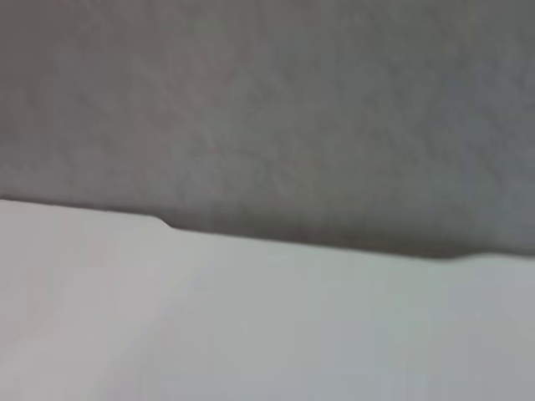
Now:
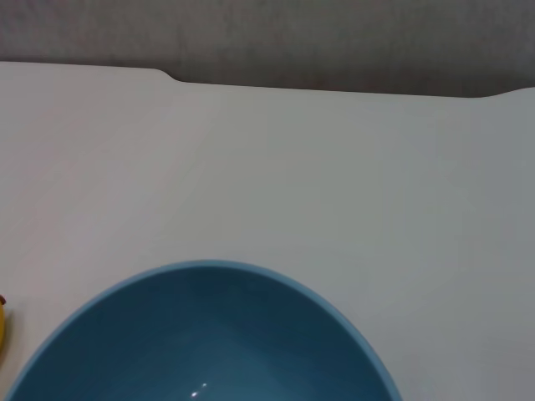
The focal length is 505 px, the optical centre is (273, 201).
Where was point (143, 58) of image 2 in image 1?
[141, 206]
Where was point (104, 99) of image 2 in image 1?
[101, 242]
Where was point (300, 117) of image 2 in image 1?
[288, 270]
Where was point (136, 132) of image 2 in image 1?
[133, 276]
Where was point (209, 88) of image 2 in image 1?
[202, 237]
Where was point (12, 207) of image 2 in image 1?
[5, 346]
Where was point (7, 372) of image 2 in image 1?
out of view
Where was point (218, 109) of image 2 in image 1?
[211, 258]
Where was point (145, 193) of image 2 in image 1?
[140, 337]
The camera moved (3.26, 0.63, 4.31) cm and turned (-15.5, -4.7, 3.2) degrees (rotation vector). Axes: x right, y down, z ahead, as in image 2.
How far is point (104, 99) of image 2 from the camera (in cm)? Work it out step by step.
Same point in image 1: (101, 242)
Lens distortion: small
Without the rotation = (101, 242) rotated by (15.5, 4.7, -3.2) degrees = (143, 113)
Disparity in x = 143 - 104 = 39 px
Pixels from centre = 143 - 273 = -130 px
Depth = (focal length × move right - pixels from centre × move ahead) / disparity = (505 × 3.26 - (-130) × 4.31) / 39 = (1646.3 - (-560.3)) / 39 = 2206.6 / 39 = 56.6 cm
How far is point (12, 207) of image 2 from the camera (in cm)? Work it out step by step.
Same point in image 1: (5, 346)
Lens distortion: small
Without the rotation = (5, 346) rotated by (15.5, 4.7, -3.2) degrees = (70, 215)
Disparity in x = 70 - 12 = 58 px
Pixels from centre = 70 - 273 = -203 px
Depth = (focal length × move right - pixels from centre × move ahead) / disparity = (505 × 3.26 - (-203) × 4.31) / 58 = (1646.3 - (-874.93)) / 58 = 2521.23 / 58 = 43.5 cm
